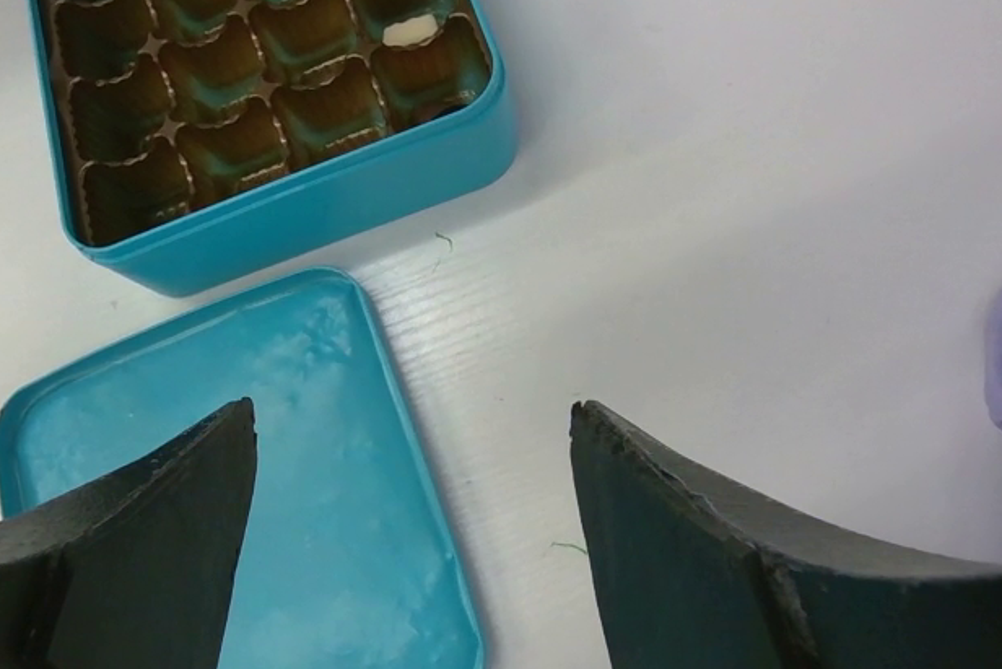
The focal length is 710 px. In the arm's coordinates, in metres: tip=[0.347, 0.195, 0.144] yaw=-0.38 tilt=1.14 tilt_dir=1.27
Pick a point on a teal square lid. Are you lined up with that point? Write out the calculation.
Teal square lid: pixel (352, 650)
Spot straight below the gripper: (476, 459)
Error right in the picture ~ -0.050 m
Error up in the picture ~ -0.072 m
Picture right, in the arm's axes = (cos(yaw), sin(yaw)) = (cos(-0.38), sin(-0.38)) = (0.929, -0.371)
Picture up, in the arm's axes = (-sin(yaw), cos(yaw)) = (0.371, 0.929)
Move = error right * picture right + error up * picture up = -0.050 * (0.929, -0.371) + (-0.072) * (0.371, 0.929) = (-0.073, -0.048) m
Target = tip + move = (0.347, 0.195) + (-0.073, -0.048) = (0.274, 0.147) m
Distance to move = sqrt((-0.073)**2 + (-0.048)**2) = 0.087 m
Lined up (within 0.02 m)? 0.087 >= 0.02, so no
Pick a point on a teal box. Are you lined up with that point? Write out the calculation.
Teal box: pixel (280, 98)
Spot straight below the gripper: (476, 459)
Error right in the picture ~ -0.072 m
Error up in the picture ~ 0.142 m
Picture right, in the arm's axes = (cos(yaw), sin(yaw)) = (cos(-0.38), sin(-0.38)) = (0.929, -0.371)
Picture up, in the arm's axes = (-sin(yaw), cos(yaw)) = (0.371, 0.929)
Move = error right * picture right + error up * picture up = -0.072 * (0.929, -0.371) + 0.142 * (0.371, 0.929) = (-0.014, 0.159) m
Target = tip + move = (0.347, 0.195) + (-0.014, 0.159) = (0.333, 0.354) m
Distance to move = sqrt((-0.014)**2 + 0.159**2) = 0.160 m
Lined up (within 0.02 m)? 0.160 >= 0.02, so no
